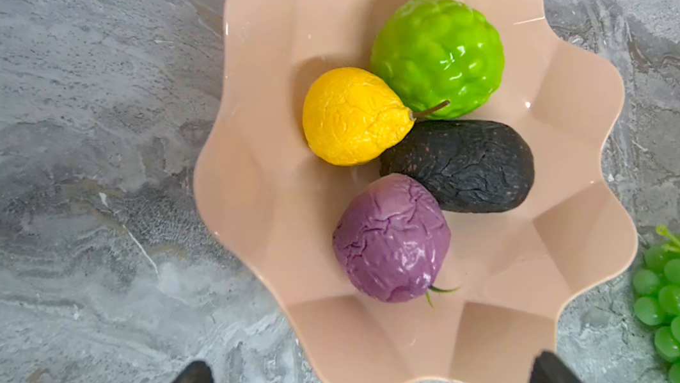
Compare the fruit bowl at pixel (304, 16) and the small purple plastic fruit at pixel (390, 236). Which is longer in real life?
the fruit bowl

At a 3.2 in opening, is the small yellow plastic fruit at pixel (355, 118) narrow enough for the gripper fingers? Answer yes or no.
yes

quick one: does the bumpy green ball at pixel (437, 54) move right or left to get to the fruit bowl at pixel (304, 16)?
left

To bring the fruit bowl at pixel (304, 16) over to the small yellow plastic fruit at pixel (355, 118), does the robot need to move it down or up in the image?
down

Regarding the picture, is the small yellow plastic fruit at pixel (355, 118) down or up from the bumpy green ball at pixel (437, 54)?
down

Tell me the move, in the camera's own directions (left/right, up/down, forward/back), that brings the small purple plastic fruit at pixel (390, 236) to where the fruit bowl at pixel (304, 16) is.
1.8 in to the left / 4.2 in up / 1.9 in forward

